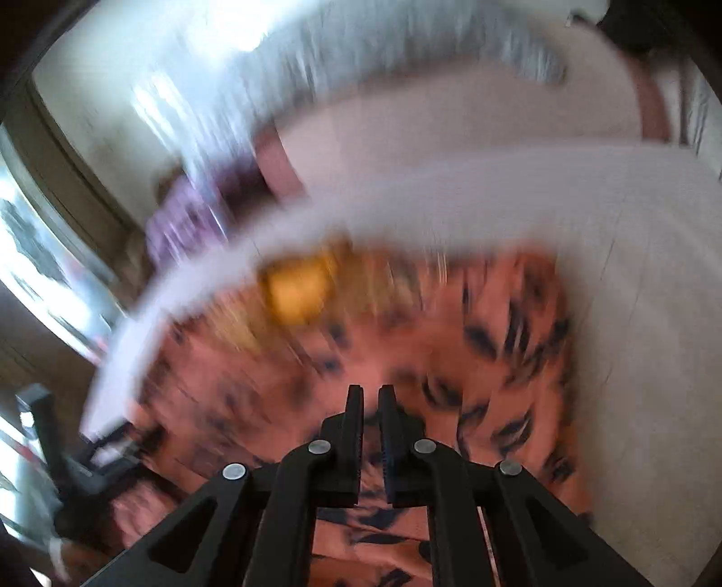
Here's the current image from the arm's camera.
Q1. Which would the camera see as farther away: the spot at pixel (422, 123) or the spot at pixel (283, 206)?
(1) the spot at pixel (283, 206) (2) the spot at pixel (422, 123)
A1. (1) the spot at pixel (283, 206)

Q2. Which would the camera see as farther away: the spot at pixel (283, 306) or the spot at pixel (146, 182)?
(1) the spot at pixel (283, 306) (2) the spot at pixel (146, 182)
A2. (2) the spot at pixel (146, 182)

Q3. Which would the camera see as farther away: the spot at pixel (478, 158) or the spot at pixel (263, 194)?
(1) the spot at pixel (478, 158) (2) the spot at pixel (263, 194)
A3. (2) the spot at pixel (263, 194)

Q4. How far back from the lens is the spot at pixel (141, 280)?
(1) 39.5in (2) 78.0in (3) 20.0in (4) 10.1in
A4. (3) 20.0in

